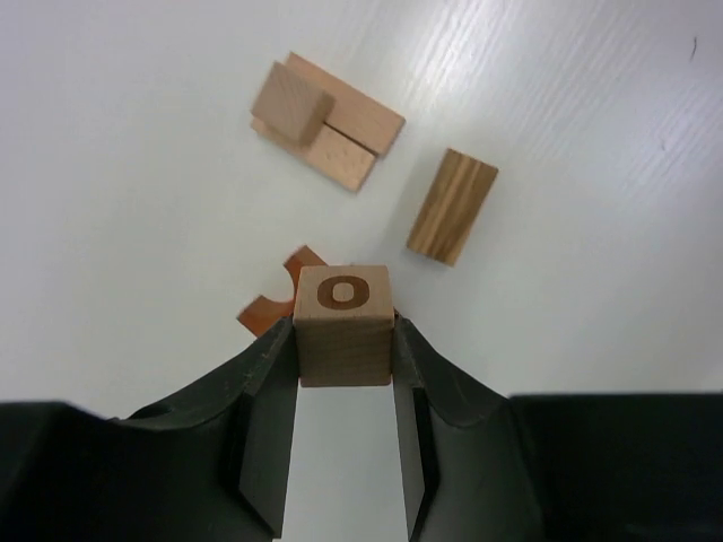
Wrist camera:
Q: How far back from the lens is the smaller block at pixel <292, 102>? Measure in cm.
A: 22.8
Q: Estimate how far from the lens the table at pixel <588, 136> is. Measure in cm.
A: 24.9
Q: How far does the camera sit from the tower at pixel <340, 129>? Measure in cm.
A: 25.6
